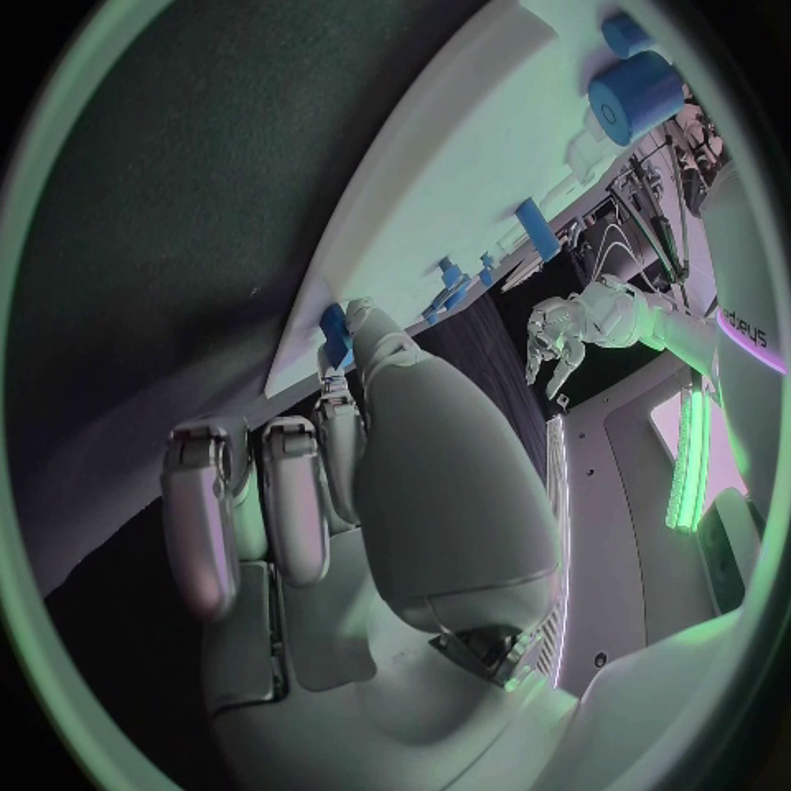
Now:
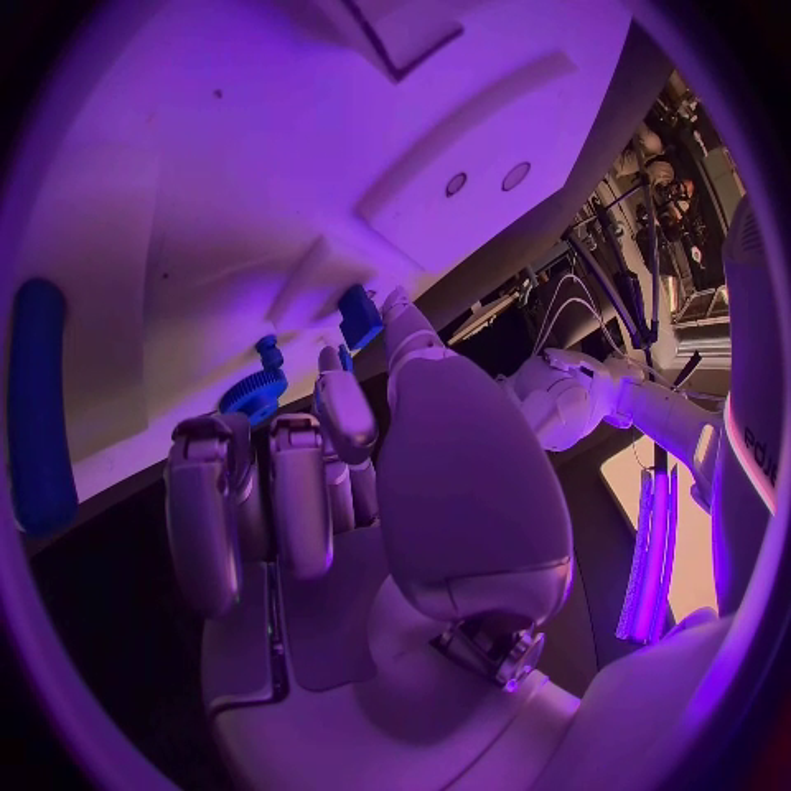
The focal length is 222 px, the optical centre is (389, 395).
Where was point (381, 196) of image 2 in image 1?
[546, 201]
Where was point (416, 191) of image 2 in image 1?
[556, 200]
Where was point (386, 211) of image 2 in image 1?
[547, 207]
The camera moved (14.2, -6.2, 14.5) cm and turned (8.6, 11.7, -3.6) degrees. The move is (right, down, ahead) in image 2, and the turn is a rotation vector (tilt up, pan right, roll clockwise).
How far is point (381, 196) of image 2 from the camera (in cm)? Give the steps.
In image 1: (546, 201)
Lens distortion: too large to triangulate
Depth by eye ≈ 7.8 cm
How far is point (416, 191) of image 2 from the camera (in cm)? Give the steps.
In image 1: (556, 200)
Lens distortion: too large to triangulate
Depth by eye ≈ 8.0 cm
